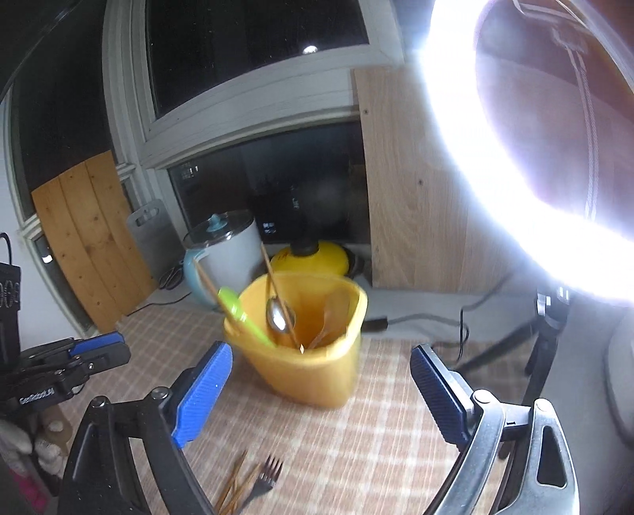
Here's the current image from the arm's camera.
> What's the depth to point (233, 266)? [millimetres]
466 mm
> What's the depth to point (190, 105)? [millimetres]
408 mm
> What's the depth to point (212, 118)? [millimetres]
414 mm
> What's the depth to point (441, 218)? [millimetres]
364 mm
